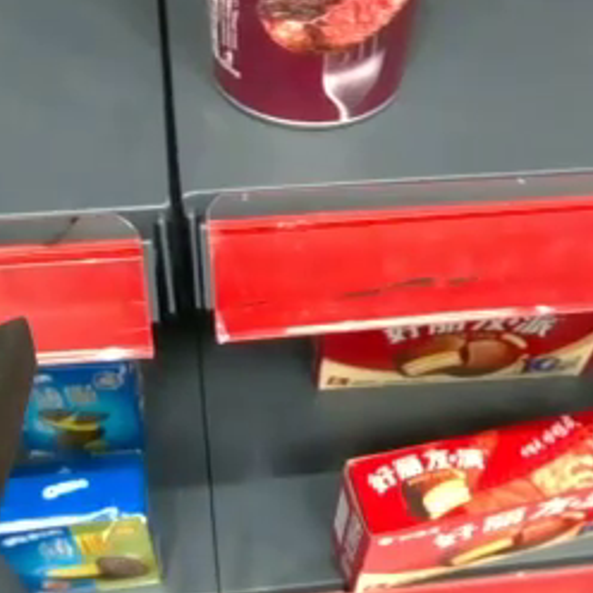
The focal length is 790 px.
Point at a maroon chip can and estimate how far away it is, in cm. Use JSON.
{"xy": [312, 1], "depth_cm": 22.7}
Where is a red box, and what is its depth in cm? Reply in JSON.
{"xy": [465, 500], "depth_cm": 51.4}
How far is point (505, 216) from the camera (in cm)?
24.8
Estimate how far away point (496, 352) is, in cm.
65.4
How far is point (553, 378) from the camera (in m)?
0.68
